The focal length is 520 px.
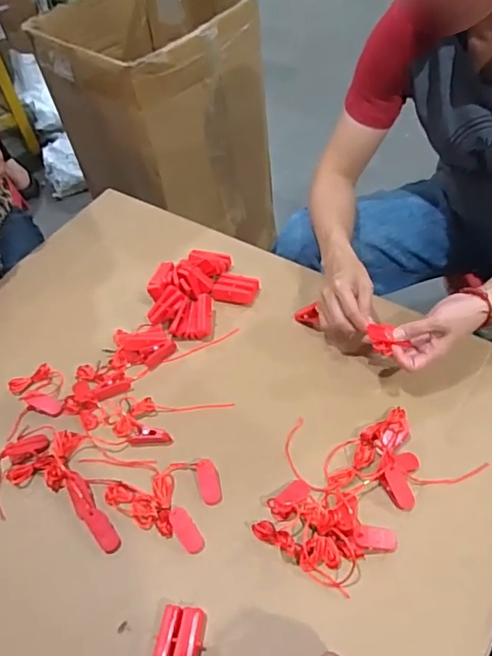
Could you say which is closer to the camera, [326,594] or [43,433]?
[326,594]

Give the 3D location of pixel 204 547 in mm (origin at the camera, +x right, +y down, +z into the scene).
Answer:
(-44, 235, 545)

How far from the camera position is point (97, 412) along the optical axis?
0.66 metres

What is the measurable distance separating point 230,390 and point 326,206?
0.989 ft

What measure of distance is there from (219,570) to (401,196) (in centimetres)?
64.0

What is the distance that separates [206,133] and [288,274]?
441mm

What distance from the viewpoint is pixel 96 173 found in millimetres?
1216

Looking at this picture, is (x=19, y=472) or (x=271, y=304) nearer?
(x=19, y=472)

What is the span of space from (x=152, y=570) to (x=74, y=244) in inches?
22.51

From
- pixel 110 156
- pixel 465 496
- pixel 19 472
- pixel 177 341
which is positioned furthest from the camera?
pixel 110 156

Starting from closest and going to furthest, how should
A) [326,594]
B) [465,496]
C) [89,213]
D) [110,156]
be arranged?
[326,594], [465,496], [89,213], [110,156]

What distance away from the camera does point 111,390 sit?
2.198ft

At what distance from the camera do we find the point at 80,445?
64.0 centimetres

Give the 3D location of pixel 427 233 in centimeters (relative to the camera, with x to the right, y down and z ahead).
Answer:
(30.1, -15.5, 86.6)

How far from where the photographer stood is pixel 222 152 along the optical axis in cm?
112.8

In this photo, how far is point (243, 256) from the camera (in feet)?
2.70

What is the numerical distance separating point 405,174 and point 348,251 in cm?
110.6

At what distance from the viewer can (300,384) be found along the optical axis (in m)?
0.67

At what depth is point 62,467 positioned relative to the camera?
59.9cm

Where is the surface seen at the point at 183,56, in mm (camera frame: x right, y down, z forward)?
(-111, -479, 946)

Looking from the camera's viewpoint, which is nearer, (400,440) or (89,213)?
(400,440)

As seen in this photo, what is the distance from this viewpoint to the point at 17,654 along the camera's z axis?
50.6 centimetres

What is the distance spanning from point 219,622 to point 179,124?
0.86 m
